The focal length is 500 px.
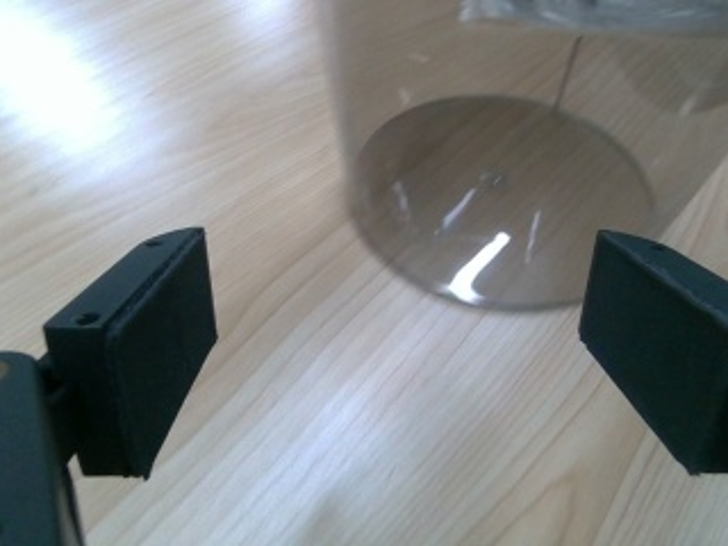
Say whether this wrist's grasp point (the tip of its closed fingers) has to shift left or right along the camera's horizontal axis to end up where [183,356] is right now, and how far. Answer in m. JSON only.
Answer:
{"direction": "left", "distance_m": 0.039}

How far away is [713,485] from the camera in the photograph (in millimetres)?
151

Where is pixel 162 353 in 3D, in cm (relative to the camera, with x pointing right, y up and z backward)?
(-3.4, -1.3, -8.3)

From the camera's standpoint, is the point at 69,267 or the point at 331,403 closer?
the point at 331,403

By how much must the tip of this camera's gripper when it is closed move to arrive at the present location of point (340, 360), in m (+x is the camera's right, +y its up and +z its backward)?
(-0.015, -0.037, -0.075)

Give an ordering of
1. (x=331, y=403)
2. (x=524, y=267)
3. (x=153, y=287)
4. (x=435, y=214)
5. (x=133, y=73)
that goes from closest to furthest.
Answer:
1. (x=153, y=287)
2. (x=331, y=403)
3. (x=524, y=267)
4. (x=435, y=214)
5. (x=133, y=73)

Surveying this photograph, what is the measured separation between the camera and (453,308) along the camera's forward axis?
194 millimetres

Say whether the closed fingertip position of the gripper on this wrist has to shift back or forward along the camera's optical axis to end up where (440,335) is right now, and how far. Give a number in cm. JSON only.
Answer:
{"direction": "forward", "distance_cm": 8.0}

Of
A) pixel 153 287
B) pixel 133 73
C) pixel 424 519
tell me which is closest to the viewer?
pixel 153 287

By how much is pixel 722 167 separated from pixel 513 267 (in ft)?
0.419

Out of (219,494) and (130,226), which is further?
(130,226)

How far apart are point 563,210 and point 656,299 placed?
0.480 ft

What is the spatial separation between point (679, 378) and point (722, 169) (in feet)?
0.688

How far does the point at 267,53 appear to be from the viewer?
1.037ft

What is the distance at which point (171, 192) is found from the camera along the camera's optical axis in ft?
0.791

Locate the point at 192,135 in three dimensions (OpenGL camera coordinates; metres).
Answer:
(-0.093, 0.074, -0.267)

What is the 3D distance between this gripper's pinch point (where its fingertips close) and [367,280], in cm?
9.7

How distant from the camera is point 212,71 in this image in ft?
1.005

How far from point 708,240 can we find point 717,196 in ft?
0.098

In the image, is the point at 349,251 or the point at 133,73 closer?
the point at 349,251

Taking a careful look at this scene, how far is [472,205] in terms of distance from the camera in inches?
8.87

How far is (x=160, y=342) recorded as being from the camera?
3.23 inches

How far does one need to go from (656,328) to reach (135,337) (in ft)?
0.281

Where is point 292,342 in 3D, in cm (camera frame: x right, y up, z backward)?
(-2.7, -2.6, -18.9)

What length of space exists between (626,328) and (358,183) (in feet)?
0.531

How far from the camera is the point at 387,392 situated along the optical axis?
0.574 feet

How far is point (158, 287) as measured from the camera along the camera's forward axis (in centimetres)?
8.1
